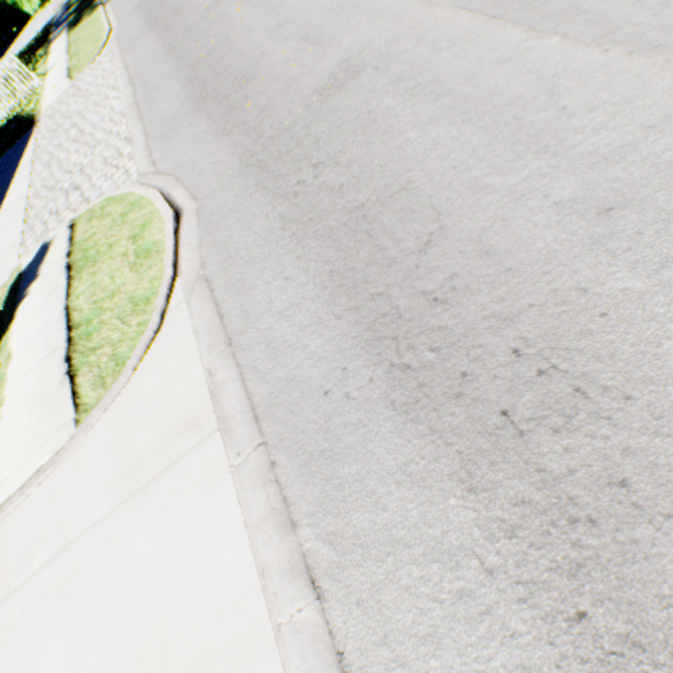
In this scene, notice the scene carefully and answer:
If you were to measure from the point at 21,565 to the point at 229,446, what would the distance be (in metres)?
2.60

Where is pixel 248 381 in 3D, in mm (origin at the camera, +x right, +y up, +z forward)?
(-794, -422, 4689)

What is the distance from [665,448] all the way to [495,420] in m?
0.92

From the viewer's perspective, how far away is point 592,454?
286 centimetres

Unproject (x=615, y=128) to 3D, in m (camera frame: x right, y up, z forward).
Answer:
(2.16, 1.60, 4.10)

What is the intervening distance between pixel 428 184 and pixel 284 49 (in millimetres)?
5400

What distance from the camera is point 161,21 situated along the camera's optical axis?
1525cm

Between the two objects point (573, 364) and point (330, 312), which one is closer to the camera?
point (573, 364)

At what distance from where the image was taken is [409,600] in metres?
2.92

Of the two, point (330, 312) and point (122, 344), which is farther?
point (122, 344)

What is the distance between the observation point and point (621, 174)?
3827 mm

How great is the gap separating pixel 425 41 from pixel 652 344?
5043 millimetres

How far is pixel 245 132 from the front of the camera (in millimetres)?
7886

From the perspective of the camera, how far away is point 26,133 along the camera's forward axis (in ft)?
56.6

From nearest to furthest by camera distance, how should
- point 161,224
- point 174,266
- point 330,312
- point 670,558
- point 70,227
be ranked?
point 670,558, point 330,312, point 174,266, point 161,224, point 70,227

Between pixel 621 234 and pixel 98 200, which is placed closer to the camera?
pixel 621 234

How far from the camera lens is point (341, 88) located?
22.9 ft

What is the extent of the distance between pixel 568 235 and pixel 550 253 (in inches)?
7.1

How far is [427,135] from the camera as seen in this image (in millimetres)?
5361

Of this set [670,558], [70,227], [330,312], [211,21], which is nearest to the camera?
[670,558]

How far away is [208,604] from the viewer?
11.8 feet

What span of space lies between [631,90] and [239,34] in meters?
8.68

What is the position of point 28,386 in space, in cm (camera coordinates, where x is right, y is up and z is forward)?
(-410, -68, 686)
